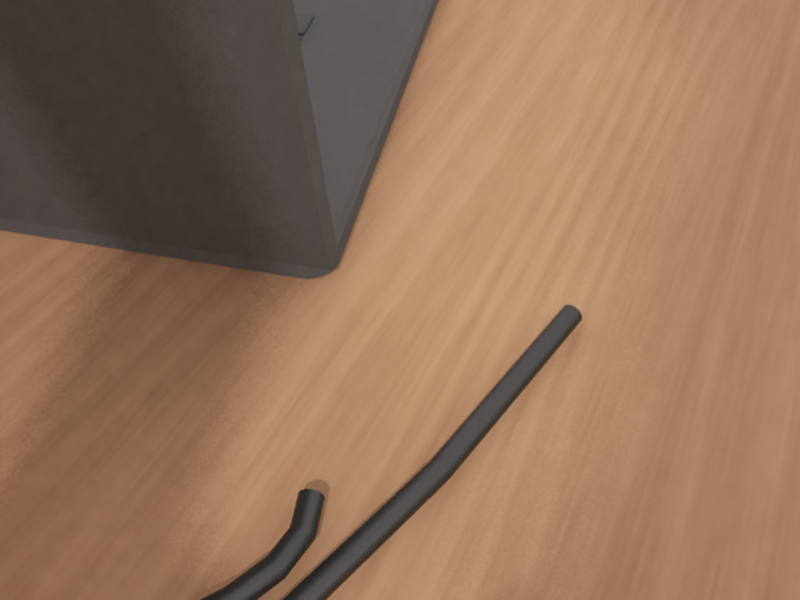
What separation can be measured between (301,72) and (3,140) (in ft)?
0.30

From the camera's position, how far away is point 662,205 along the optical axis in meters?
0.27

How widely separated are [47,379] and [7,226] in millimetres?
64

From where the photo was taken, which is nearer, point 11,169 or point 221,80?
point 221,80

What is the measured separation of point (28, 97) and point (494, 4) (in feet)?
0.78

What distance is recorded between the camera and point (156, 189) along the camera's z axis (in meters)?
0.21

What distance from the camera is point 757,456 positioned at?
201 mm

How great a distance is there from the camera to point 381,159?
285 millimetres

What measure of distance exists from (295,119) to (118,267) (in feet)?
0.31

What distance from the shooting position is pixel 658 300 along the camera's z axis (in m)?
0.24

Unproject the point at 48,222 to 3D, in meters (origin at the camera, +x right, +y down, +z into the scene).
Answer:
(-0.107, -0.023, 0.243)

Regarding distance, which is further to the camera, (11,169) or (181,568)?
(11,169)

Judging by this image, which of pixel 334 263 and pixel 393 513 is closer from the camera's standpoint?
pixel 393 513

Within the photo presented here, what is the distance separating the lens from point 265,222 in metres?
0.22

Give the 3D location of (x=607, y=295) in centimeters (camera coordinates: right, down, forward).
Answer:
(6.2, -0.1, 24.0)

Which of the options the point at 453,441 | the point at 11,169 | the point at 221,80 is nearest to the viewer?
the point at 221,80

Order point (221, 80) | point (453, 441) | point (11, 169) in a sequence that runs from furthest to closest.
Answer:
point (11, 169)
point (453, 441)
point (221, 80)

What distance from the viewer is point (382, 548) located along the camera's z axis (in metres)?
0.18

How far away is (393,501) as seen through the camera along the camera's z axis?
183 mm

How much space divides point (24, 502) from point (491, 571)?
11.0 centimetres

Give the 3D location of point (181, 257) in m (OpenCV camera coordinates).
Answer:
(-0.066, -0.013, 0.244)

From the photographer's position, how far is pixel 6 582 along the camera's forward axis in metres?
0.17
